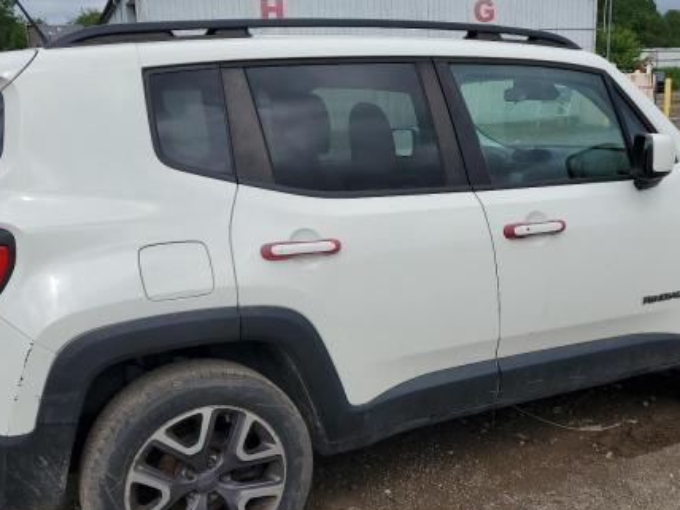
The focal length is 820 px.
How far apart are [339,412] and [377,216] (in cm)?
70

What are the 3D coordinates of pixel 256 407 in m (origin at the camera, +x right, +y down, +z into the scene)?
(-0.27, 0.50, 2.70)

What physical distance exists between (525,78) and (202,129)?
1430 millimetres

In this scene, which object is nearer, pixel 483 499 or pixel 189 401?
pixel 189 401

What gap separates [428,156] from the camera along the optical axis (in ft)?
9.97

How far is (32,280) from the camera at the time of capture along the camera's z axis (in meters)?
2.40

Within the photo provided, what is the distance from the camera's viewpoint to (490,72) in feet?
10.8

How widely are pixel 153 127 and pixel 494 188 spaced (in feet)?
4.22

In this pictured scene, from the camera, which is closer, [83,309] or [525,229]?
[83,309]

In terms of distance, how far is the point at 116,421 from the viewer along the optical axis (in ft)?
8.28

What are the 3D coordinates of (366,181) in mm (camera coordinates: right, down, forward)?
(94, -259, 2913)

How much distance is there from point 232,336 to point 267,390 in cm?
24

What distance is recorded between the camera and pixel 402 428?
304cm

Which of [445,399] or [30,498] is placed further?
[445,399]

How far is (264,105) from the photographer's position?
9.21 ft

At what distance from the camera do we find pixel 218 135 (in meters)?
2.72

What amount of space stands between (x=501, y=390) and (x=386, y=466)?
715 millimetres

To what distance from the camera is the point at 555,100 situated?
136 inches

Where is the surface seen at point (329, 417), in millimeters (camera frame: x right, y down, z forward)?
(-36, 574, 2889)

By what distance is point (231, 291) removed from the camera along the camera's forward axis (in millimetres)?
2595

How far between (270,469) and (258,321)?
1.84 feet
